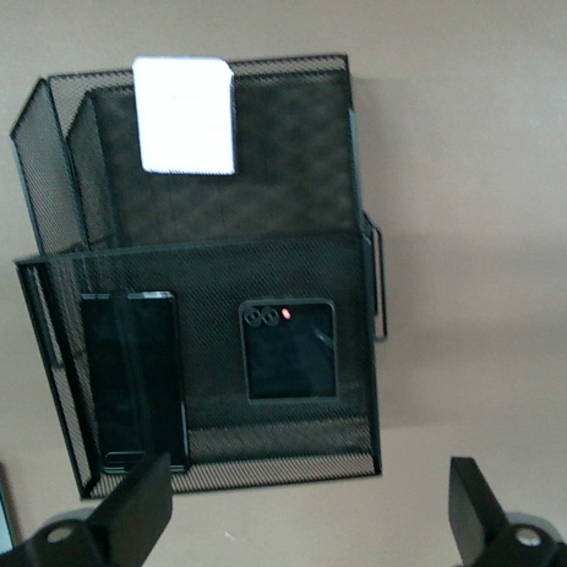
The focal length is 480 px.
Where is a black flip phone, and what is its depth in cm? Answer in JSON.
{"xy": [131, 339], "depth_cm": 36.1}
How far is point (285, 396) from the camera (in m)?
0.370
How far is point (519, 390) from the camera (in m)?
0.531
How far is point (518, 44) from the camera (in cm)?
43.9
